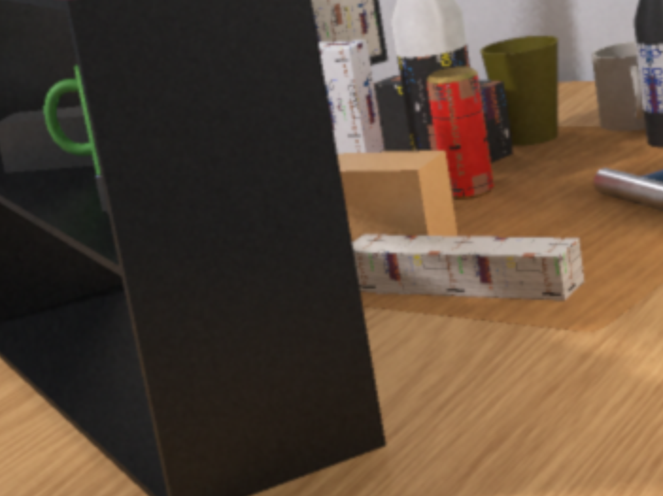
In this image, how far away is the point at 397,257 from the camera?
4.685 ft

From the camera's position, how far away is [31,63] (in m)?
1.486

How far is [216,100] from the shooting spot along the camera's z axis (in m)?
1.025

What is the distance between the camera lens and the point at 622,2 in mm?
2075

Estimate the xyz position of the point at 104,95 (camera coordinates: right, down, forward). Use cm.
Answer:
(-14.4, -9.7, 98.7)

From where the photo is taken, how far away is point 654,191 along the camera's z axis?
1.540m

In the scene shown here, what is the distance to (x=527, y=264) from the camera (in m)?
1.366

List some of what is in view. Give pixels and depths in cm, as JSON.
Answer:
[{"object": "block", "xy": [38, 144], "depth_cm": 131.9}]

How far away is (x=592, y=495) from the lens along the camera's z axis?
3.383 ft

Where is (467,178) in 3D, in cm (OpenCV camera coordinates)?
(14.2, -7.4, 167.5)

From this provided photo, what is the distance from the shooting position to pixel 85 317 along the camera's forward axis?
1.494 meters

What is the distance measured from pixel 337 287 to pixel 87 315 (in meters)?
0.468
